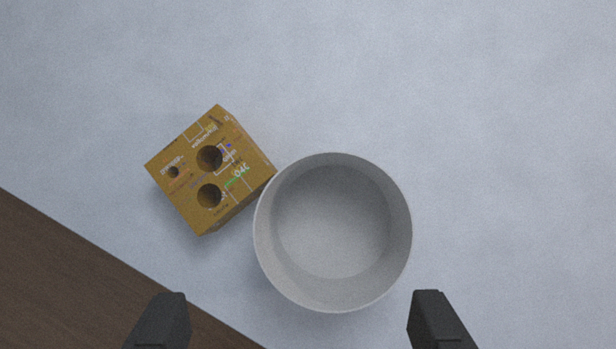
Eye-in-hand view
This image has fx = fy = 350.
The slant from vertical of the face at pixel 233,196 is 90°.
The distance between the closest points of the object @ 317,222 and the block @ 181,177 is 1.2cm.
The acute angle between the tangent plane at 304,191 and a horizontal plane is 0°.
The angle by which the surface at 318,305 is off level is 89°.
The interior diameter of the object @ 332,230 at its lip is 16.5cm.
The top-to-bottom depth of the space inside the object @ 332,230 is 12.5cm.
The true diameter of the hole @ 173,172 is 1.6cm.
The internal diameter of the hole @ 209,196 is 3.3cm.
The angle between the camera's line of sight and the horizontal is 84°.
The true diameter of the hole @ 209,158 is 3.5cm.
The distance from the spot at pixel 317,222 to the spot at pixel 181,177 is 19.1cm.
